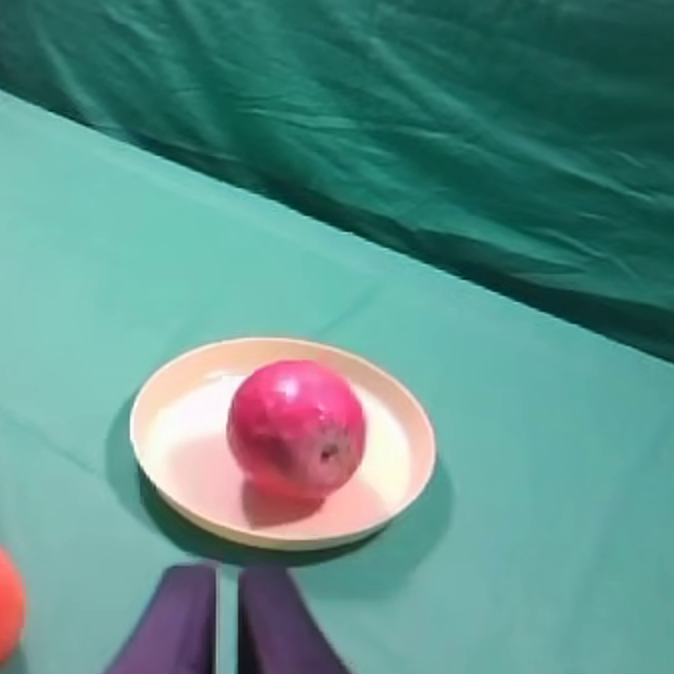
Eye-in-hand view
### How wide should I open the fingers to get around the apple at (297, 431)?
[a] 4.0 cm
[b] 7.6 cm
[c] 14.4 cm
[d] 2.1 cm
b

### Straight-line distance, the yellow plate at (179, 457) to the apple at (297, 431)?
[a] 2.2 cm
[b] 10.0 cm
[c] 4.7 cm
[d] 21.2 cm
b

### What's the depth to the apple at (297, 431)?
[a] 52.7 cm
[b] 29.3 cm
a

